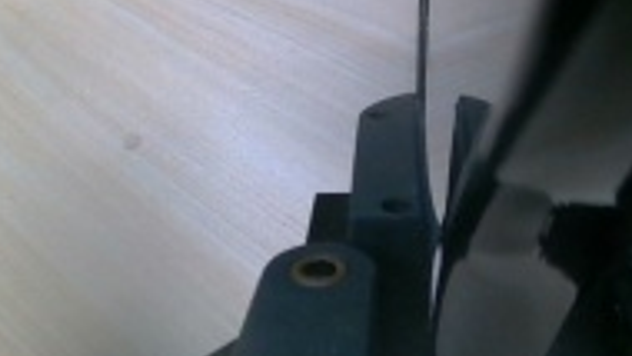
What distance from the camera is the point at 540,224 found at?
7.1 centimetres

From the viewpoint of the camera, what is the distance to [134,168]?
0.769ft

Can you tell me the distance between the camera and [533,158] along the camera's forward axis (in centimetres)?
6.5

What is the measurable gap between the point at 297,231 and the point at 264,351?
144 mm

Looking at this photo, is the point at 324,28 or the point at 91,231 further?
the point at 324,28

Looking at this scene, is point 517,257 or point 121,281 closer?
point 517,257

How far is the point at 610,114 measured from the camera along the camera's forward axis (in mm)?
58

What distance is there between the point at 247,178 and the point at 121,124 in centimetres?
5.3

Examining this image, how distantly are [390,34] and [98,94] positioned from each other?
4.04 inches

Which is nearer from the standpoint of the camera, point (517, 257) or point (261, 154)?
point (517, 257)

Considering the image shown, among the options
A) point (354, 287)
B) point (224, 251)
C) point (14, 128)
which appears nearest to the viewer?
point (354, 287)

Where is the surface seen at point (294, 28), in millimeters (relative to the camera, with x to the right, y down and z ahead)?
(-7, -52, 251)

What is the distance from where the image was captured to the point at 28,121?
0.846 ft

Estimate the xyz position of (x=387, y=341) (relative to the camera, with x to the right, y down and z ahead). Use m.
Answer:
(0.008, 0.018, 0.080)

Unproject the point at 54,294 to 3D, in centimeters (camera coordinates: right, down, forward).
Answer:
(-7.3, 3.2, 21.7)

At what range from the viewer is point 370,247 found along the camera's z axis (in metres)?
0.08

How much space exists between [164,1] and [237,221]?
0.10 m

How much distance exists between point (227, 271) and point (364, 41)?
0.289 ft

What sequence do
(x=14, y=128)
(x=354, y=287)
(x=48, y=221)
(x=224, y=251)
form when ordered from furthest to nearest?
(x=14, y=128)
(x=48, y=221)
(x=224, y=251)
(x=354, y=287)

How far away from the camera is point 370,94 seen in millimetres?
227

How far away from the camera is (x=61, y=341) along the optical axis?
20.8 cm

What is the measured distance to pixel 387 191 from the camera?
0.08m
